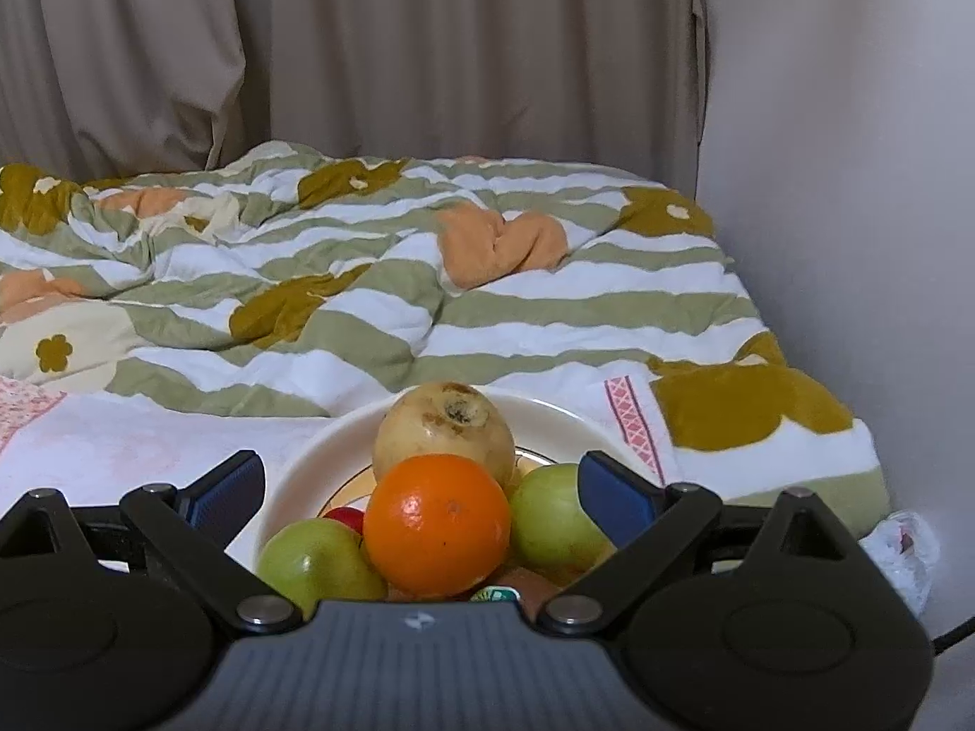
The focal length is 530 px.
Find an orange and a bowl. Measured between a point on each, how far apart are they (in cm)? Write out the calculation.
Orange: pixel (435, 521), depth ≈ 18.4 cm
Bowl: pixel (330, 476), depth ≈ 27.5 cm
Gap across the image ≈ 5.5 cm
Depth gap = 27.5 − 18.4 = 9.1 cm
Straight-line distance = √(gap across the image² + depth gap²) = √(5.5² + 9.1²) = 10.6 cm
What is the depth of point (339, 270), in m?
0.818
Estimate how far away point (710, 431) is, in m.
0.418
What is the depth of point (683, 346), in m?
0.621
